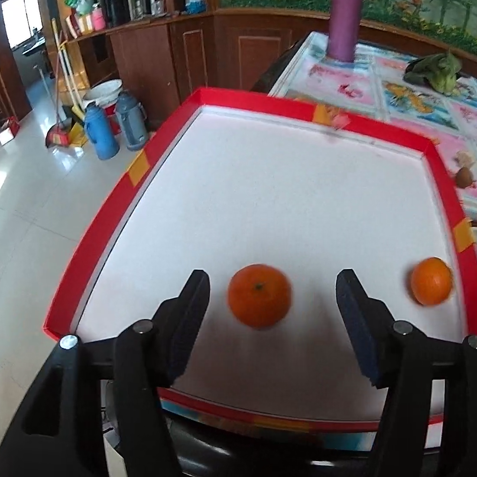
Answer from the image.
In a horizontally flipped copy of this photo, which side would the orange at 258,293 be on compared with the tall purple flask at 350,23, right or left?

right

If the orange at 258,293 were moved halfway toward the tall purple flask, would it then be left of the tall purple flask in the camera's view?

yes

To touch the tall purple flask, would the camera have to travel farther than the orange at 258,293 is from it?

yes

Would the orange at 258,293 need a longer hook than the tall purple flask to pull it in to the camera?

no

